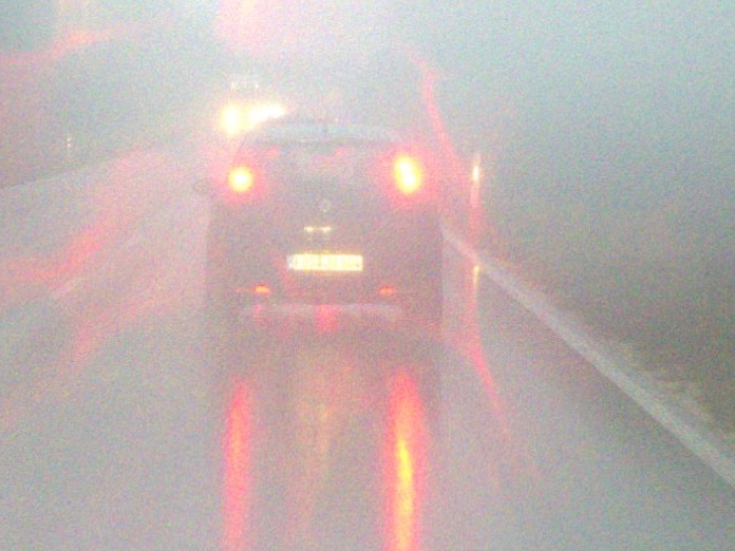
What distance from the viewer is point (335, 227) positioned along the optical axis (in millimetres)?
24292

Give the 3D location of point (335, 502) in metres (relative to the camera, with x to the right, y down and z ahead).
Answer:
(-0.22, 1.51, 24.29)

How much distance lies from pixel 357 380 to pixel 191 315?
47.1 inches

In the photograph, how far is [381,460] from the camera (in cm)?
2437

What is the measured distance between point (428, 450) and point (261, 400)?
1.17 meters

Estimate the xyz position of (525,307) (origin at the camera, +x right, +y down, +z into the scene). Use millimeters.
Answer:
(1065, 212, 24379)

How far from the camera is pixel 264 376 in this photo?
24384 mm

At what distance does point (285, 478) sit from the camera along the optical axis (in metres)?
24.3

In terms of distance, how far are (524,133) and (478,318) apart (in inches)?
1148

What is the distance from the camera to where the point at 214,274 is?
24122 millimetres

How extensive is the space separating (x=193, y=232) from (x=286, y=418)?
1405 millimetres

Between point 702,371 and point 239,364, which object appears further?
point 239,364

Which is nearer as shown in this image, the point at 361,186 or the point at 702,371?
the point at 702,371

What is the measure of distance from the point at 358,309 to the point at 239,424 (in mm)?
1104

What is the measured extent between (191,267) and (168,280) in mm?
185

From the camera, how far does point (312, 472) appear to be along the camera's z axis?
79.9ft

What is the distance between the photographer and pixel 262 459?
24.3 meters

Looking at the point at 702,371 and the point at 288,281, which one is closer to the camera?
the point at 702,371

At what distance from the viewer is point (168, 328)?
24.2 metres

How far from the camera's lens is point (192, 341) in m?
24.2

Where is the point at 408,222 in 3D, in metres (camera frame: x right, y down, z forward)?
(0.27, -0.35, 24.30)
